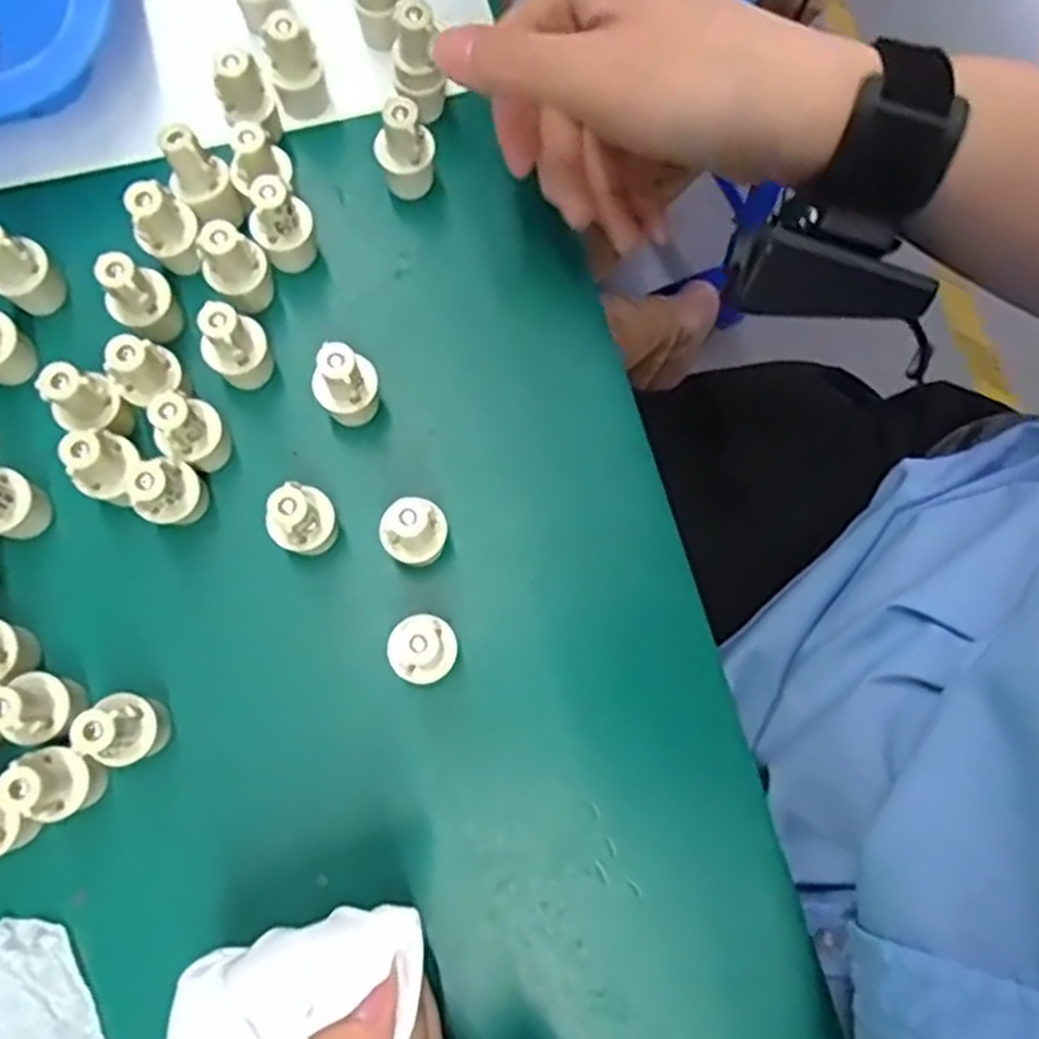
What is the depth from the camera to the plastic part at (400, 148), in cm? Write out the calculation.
Opposite edges: (386, 101), (427, 193)
True size across the view ≈ 4.1 cm
Apparent size = √((427 − 386)² + (193 − 101)²) = 101 px
Focal length ≈ 840 px
Distance = focal length × true size / apparent size = 840 × 4.1 / 101 = 34.1 cm
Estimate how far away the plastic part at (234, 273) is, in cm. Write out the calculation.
Opposite edges: (197, 236), (272, 299)
True size across the view ≈ 3.8 cm
Apparent size = √((272 − 197)² + (299 − 236)²) = 98 px
Distance = focal length × true size / apparent size = 840 × 3.8 / 98 = 32.6 cm
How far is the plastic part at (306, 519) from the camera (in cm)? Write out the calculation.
Opposite edges: (301, 484), (301, 555)
True size across the view ≈ 2.6 cm
Apparent size = 555 − 484 = 71 px
Distance = focal length × true size / apparent size = 840 × 2.6 / 71 = 30.8 cm
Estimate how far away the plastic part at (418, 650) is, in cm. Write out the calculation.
Opposite edges: (422, 614), (422, 686)
True size across the view ≈ 2.5 cm
Apparent size = 686 − 614 = 72 px
Distance = focal length × true size / apparent size = 840 × 2.5 / 72 = 29.2 cm
